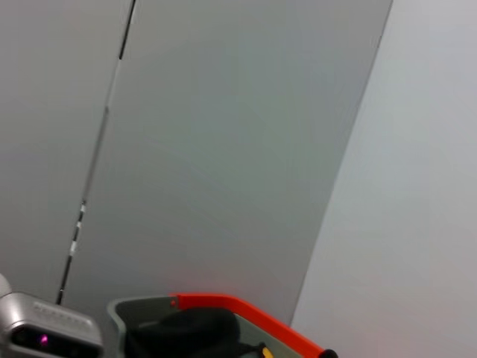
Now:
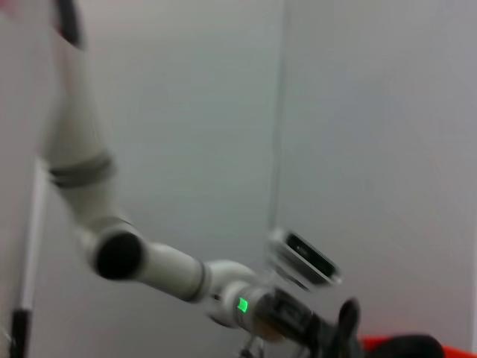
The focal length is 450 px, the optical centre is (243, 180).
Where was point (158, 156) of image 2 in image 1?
out of view
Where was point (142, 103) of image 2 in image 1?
out of view
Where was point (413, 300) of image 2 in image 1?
[242, 259]
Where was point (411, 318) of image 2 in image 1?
[237, 277]
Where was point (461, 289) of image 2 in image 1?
[296, 252]
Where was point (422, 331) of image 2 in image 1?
[245, 290]
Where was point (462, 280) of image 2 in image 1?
[299, 242]
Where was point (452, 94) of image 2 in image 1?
[335, 37]
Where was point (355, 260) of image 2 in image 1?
[186, 210]
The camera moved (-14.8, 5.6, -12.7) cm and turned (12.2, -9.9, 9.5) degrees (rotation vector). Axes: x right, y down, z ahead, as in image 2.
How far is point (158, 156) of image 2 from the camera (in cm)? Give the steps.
Same point in image 1: out of view, so can't triangulate
Depth ~ 77.0 cm
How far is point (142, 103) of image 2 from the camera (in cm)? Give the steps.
Same point in image 1: out of view, so can't triangulate
Depth ~ 77.4 cm
